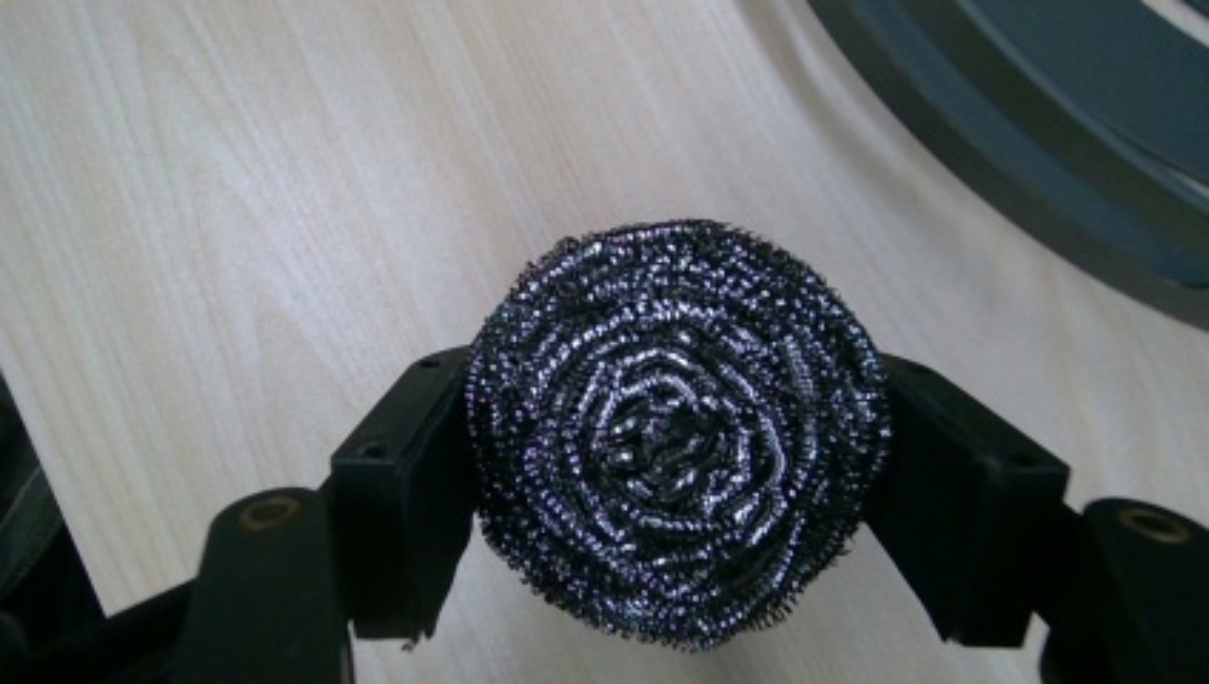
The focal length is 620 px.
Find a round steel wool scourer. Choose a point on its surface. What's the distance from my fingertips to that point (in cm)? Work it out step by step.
Where the fingertips would meet: at (652, 377), depth ≈ 11.2 cm
Round steel wool scourer: at (677, 406), depth ≈ 7.7 cm
Ahead = object depth − fingertip depth = 7.7 − 11.2 = -3.5 cm
Right of the fingertips ≈ 0.0 cm
Down from the fingertips ≈ 0.2 cm
Straight-line distance = √(ahead² + right² + down²) = √((-3.5)² + 0.0² + 0.2²) = 3.5 cm
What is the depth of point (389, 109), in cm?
16.4
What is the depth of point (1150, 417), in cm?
15.8
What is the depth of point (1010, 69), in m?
0.16
